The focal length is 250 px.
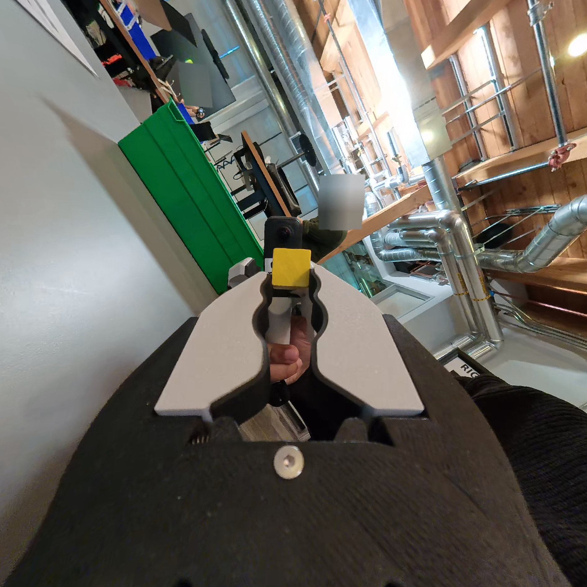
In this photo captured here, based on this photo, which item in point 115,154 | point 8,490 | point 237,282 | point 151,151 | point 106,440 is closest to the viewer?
point 106,440

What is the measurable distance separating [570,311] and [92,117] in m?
3.650

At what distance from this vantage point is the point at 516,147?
242.8cm

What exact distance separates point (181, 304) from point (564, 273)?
330.8 centimetres

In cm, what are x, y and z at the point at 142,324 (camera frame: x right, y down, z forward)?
(-11.6, 2.3, 19.2)

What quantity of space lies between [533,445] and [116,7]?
10.313 ft

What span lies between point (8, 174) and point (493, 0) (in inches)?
118.75

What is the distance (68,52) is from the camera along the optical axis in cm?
38.2

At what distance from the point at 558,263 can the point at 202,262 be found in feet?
11.456

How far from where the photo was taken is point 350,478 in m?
0.048

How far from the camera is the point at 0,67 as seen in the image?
199 millimetres

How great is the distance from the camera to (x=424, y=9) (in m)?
2.549

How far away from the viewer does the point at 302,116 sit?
490.6 centimetres

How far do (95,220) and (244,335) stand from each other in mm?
207

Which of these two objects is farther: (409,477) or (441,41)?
(441,41)

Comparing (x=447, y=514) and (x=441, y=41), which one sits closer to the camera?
(x=447, y=514)

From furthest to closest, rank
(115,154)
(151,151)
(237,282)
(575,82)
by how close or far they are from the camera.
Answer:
1. (575,82)
2. (151,151)
3. (115,154)
4. (237,282)

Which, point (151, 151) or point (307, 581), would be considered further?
point (151, 151)

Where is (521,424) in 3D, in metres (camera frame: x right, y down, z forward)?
(0.237, 0.135, 0.263)

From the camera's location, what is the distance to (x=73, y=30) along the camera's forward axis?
483 millimetres

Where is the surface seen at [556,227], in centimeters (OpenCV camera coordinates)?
(182.4, -46.5, 174.3)

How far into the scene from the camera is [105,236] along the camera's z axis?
0.210m

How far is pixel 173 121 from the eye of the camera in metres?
0.354
